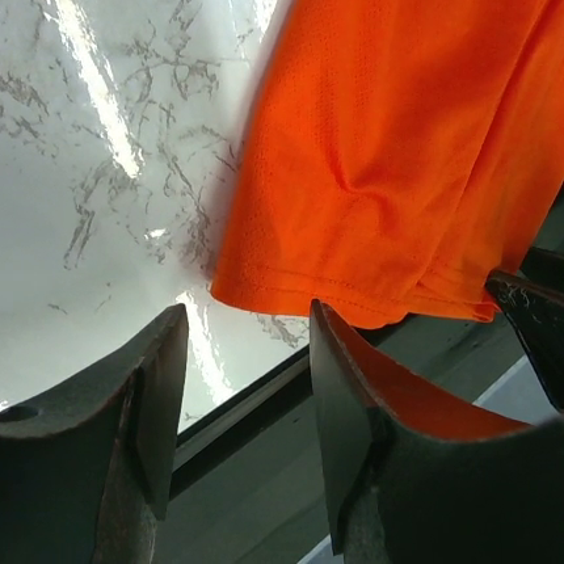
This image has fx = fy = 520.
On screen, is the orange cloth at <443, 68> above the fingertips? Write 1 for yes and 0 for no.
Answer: 1.
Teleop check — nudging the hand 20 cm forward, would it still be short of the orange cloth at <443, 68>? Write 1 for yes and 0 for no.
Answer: 0
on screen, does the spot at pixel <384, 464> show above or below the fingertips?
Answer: Below.
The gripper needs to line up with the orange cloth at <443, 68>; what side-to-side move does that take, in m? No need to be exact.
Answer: Right 0.08 m.
